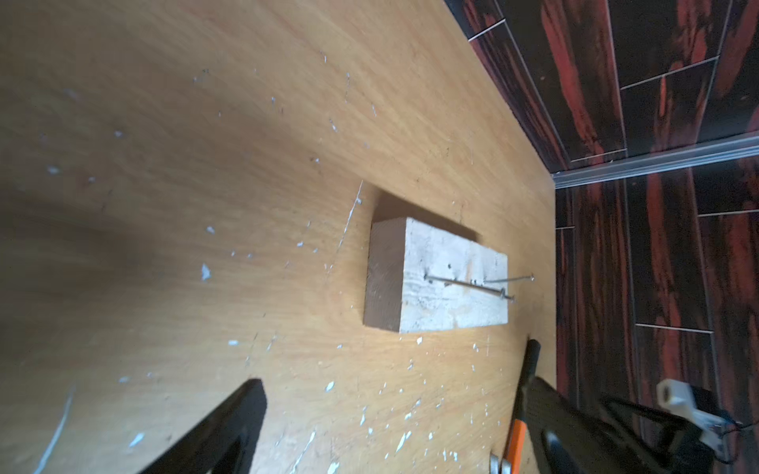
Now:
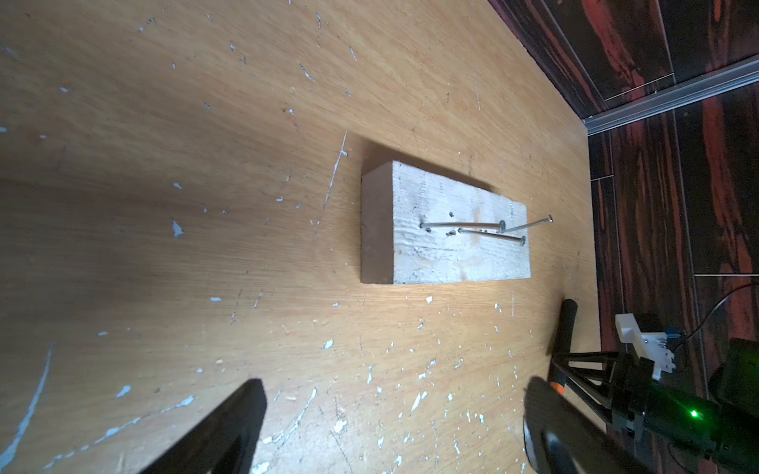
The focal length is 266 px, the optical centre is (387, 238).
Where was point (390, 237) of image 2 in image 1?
[399, 288]
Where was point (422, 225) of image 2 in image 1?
[426, 277]
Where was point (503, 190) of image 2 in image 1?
[486, 238]
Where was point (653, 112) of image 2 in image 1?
[608, 178]
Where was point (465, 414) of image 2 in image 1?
[442, 452]
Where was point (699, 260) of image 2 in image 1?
[639, 311]
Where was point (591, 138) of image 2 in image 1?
[557, 191]
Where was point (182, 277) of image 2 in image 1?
[205, 320]
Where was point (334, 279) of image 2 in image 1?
[340, 321]
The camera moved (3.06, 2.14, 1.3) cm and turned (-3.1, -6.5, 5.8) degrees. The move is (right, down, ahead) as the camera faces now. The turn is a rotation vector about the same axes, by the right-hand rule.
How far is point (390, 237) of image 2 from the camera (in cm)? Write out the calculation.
Match in image 1: (399, 288)
Lens distortion: small
Corrected for the turn = (399, 288) rotated by (3.1, 6.5, -5.8) degrees = (434, 271)
Shift in x = 434 − 390 = 44 px
Pixels from centre = 434 − 387 = 47 px
Depth = (focal length × move right − pixels from centre × move ahead) ÷ shift = (266 × 3.06 − 47 × 1.3) ÷ 44 = (813.96 − 61.1) ÷ 44 = 752.86 ÷ 44 = 17.1 cm
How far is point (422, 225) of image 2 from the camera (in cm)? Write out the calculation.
Match in image 1: (426, 277)
Lens distortion: small
Corrected for the turn = (426, 277) rotated by (3.1, 6.5, -5.8) degrees = (460, 257)
Shift in x = 460 − 422 = 38 px
Pixels from centre = 460 − 387 = 73 px
Depth = (focal length × move right − pixels from centre × move ahead) ÷ shift = (266 × 3.06 − 73 × 1.3) ÷ 38 = (813.96 − 94.9) ÷ 38 = 719.06 ÷ 38 = 18.9 cm
